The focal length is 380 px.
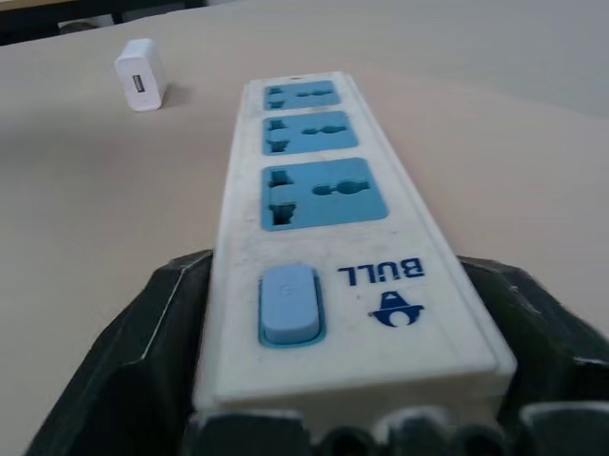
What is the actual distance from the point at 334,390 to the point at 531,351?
0.034 metres

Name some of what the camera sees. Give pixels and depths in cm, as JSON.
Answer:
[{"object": "charger", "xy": [141, 75], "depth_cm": 26.8}, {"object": "strip", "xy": [324, 229], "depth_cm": 9.0}]

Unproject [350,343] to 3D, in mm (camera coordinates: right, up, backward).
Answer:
(9, -21, -67)

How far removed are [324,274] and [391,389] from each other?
0.026 metres

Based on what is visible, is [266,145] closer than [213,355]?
No

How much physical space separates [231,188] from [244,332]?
52mm

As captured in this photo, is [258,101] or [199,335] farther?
[258,101]

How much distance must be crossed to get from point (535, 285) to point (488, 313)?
1.1cm

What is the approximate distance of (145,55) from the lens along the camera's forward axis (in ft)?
0.859

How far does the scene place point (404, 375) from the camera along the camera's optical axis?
62mm

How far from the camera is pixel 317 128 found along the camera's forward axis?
137mm

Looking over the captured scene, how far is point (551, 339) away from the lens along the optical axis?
0.059 meters

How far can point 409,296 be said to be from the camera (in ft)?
0.238

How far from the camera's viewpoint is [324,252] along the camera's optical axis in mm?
84

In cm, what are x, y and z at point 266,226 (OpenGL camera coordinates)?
(-0.8, 0.0, -9.2)

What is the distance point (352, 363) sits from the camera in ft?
0.210

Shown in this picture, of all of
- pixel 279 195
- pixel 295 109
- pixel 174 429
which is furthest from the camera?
pixel 295 109

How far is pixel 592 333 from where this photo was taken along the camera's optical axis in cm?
6.0
